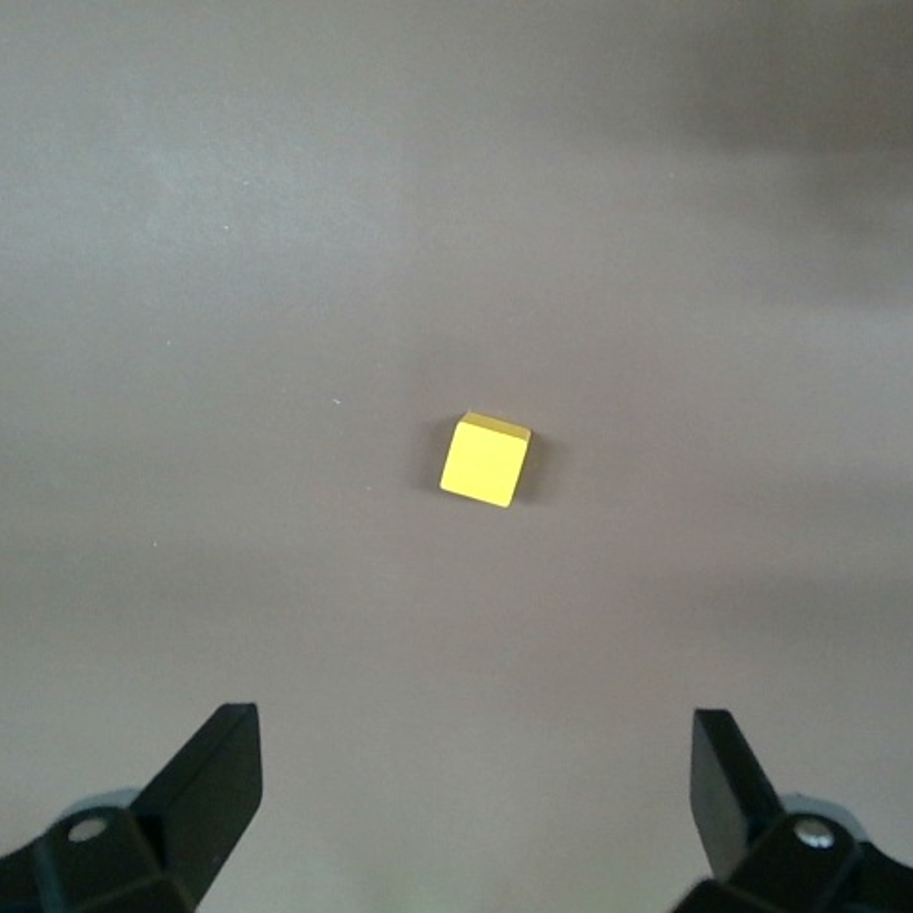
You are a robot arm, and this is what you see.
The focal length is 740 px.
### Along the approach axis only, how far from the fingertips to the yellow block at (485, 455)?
about 0.341 m

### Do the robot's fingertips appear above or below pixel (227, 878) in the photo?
above

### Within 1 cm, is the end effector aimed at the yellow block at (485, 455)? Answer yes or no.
no

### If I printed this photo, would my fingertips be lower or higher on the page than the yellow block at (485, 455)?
lower

